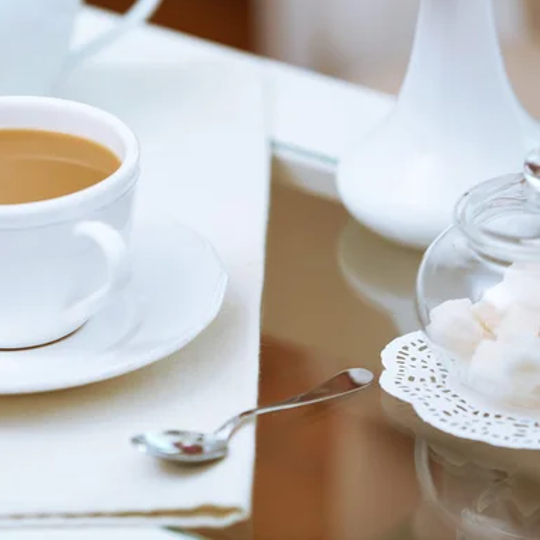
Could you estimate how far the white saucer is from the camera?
0.620 m.

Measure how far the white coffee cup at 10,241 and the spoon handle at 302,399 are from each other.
0.116 m.

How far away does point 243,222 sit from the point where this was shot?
0.746 m.

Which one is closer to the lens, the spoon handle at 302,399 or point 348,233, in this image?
The spoon handle at 302,399.

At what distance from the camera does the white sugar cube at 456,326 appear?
0.617 m.

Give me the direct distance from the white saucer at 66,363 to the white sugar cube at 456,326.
0.130 m.

